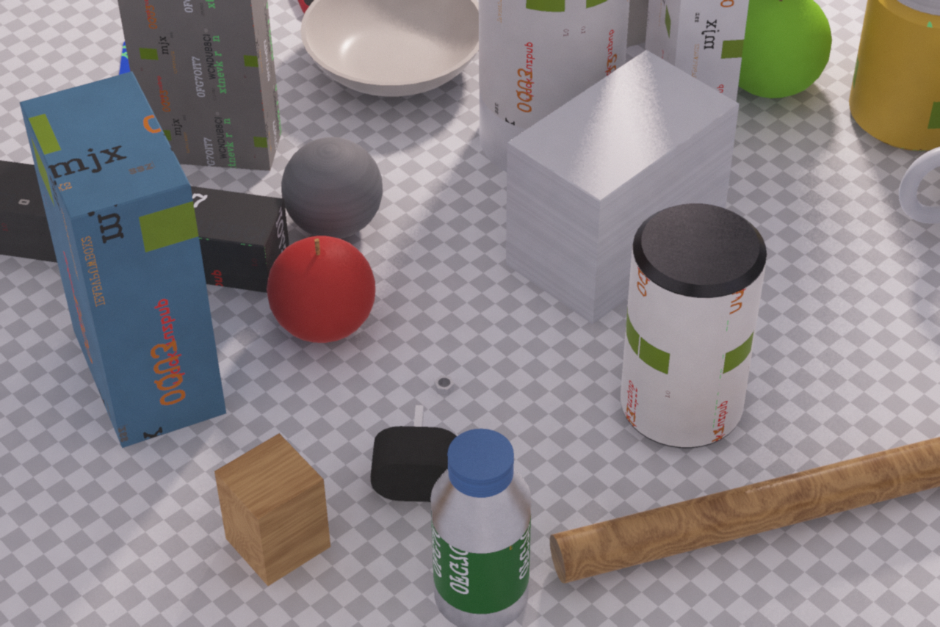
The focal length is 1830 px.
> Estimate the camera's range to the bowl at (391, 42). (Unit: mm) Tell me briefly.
1201 mm.
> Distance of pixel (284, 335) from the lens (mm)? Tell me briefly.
Pixel (284, 335) sits about 1024 mm away.
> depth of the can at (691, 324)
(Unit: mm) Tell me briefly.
I'd estimate 893 mm.
